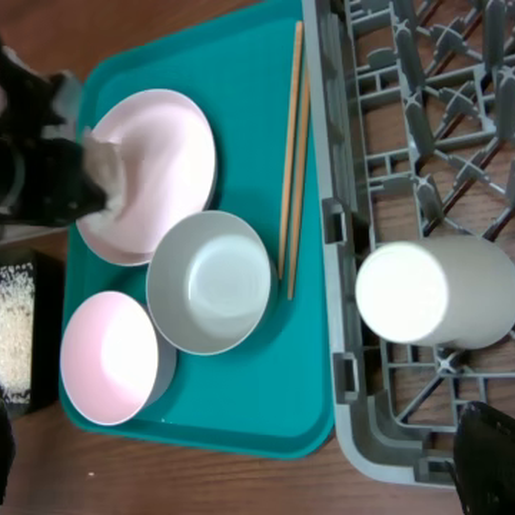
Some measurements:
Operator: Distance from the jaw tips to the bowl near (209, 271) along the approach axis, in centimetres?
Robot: 31.7 cm
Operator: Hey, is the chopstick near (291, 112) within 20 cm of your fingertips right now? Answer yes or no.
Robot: no
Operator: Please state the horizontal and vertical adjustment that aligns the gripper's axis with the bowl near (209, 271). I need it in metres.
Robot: left 0.023 m, then down 0.122 m
